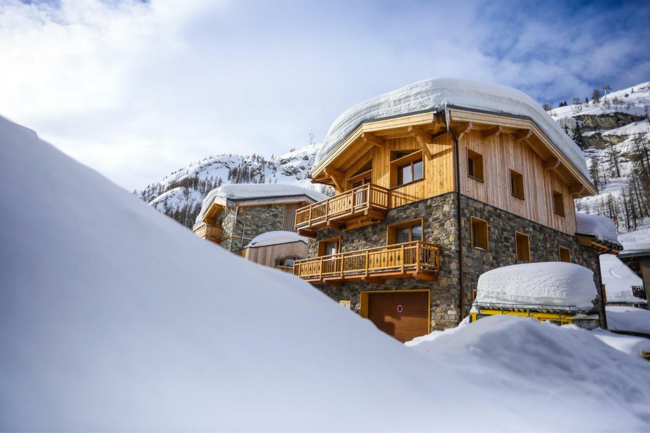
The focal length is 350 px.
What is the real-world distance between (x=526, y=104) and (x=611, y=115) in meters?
79.9

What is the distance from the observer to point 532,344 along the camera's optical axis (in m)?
3.65

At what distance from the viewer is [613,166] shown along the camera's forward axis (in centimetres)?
6038

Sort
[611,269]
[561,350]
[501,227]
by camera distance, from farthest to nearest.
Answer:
[611,269] > [501,227] > [561,350]

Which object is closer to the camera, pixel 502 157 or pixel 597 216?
pixel 502 157

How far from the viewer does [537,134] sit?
12484 millimetres

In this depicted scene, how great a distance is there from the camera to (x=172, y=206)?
65688mm

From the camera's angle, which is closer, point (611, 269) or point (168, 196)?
point (611, 269)

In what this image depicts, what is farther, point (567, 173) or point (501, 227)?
point (567, 173)

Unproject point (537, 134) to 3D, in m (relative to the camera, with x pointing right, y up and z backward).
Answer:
(7.67, 2.97, -12.45)

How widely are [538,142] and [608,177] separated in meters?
60.9

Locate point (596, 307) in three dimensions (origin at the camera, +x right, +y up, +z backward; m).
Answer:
(10.98, -3.67, -13.93)

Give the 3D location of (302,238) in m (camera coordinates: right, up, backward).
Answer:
(-1.32, -1.30, -20.09)

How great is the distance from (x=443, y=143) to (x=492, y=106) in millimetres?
1982

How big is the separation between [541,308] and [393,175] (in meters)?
7.42

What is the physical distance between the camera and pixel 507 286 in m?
7.03

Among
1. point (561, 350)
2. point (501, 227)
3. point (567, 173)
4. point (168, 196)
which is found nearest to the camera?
point (561, 350)

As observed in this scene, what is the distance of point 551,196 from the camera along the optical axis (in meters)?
14.4

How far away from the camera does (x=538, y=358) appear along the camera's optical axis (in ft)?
11.4

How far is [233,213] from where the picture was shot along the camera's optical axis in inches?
880

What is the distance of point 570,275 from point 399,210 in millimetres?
6232

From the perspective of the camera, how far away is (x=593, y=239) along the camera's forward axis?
14664 mm

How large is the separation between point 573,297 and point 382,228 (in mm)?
6901
